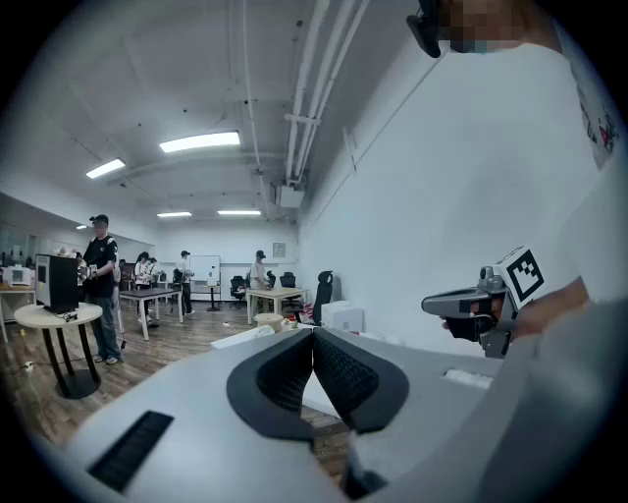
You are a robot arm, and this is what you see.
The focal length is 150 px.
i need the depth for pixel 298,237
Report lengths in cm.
About 558.7 cm

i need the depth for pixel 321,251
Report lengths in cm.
About 257.1 cm

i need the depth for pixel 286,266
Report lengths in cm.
About 569.4 cm

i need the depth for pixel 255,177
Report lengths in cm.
About 348.7 cm

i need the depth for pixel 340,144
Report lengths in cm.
About 165.8 cm

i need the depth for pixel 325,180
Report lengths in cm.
About 233.3 cm

